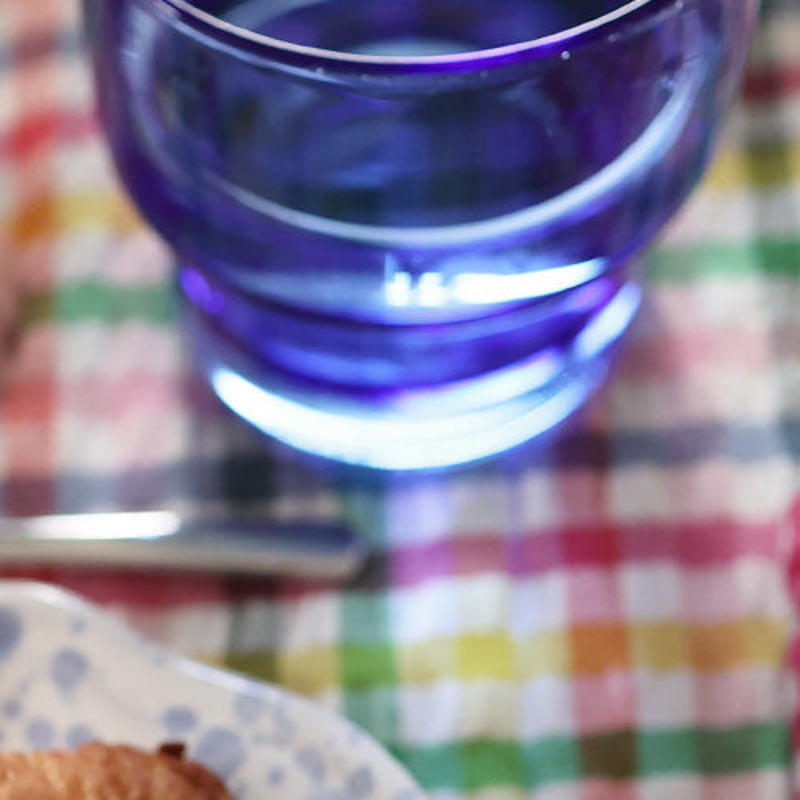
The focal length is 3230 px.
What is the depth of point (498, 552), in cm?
42.4
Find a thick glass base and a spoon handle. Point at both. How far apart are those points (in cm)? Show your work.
Thick glass base: at (418, 408), depth ≈ 42.5 cm
Spoon handle: at (68, 541), depth ≈ 42.1 cm
Difference in the image plane ≈ 4.9 cm
Depth difference = 42.5 − 42.1 = 0.4 cm
Straight-line distance = √(difference in the image plane² + depth difference²) = √(4.9² + 0.4²) = 4.9 cm
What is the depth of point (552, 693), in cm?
41.3
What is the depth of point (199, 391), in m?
0.440
